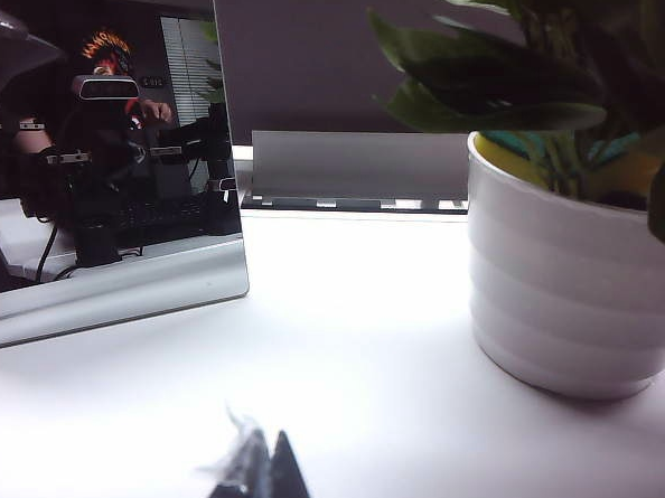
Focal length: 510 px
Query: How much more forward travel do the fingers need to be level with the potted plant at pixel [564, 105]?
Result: 12.3 cm
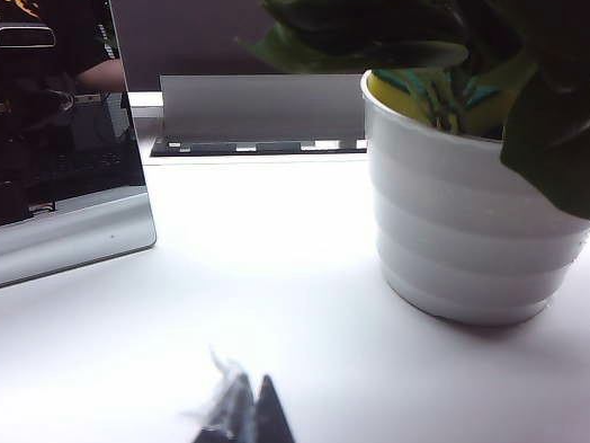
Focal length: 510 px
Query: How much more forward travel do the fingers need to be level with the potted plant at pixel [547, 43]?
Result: 9.2 cm
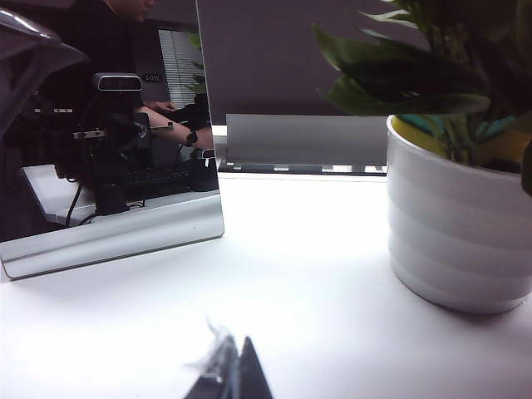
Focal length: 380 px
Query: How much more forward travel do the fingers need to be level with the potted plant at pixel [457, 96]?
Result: 12.3 cm
